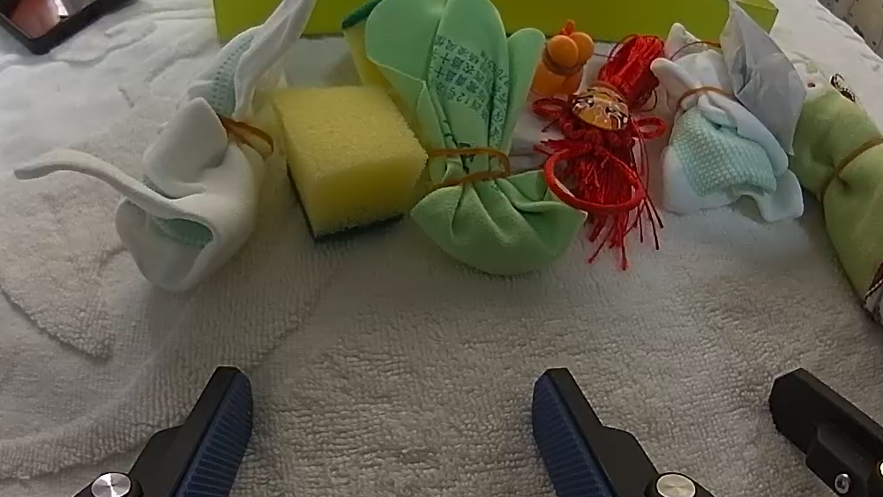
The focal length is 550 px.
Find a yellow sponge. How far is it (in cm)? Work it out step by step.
Location: (355, 154)
Endpoints: (289, 166), (414, 135)
Size in pixels = √((414 − 289)² + (166 − 135)²) = 129 px
Physical size ≈ 3.3 cm
Depth = focal length × physical size / size in pixels = 550 × 3.3 / 129 = 14.1 cm
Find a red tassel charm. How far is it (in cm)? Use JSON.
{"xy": [594, 170], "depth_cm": 15.7}
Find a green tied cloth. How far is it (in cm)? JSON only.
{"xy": [452, 71], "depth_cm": 15.1}
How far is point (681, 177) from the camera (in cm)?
15.5
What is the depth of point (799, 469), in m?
0.10
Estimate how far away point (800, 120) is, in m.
0.15
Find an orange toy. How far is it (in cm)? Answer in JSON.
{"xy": [570, 47], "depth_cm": 16.6}
